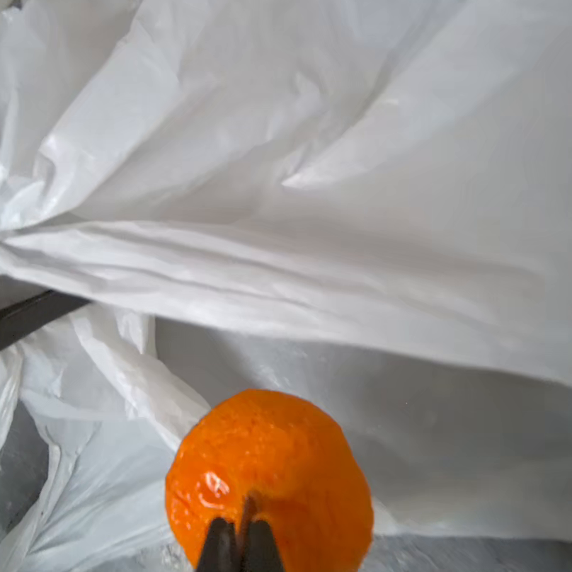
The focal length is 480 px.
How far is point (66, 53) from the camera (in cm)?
12.6
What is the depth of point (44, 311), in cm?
17.0
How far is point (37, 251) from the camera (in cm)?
11.8
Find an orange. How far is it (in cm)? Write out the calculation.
Pixel: (266, 450)
Endpoints: (179, 447), (370, 543)
Size in the image = sqrt((370 - 179)^2 + (543 - 447)^2) = 214 px
Actual size: about 4.9 cm
Depth = focal length * actual size / size in the image = 480 * 4.9 / 214 = 11.0 cm
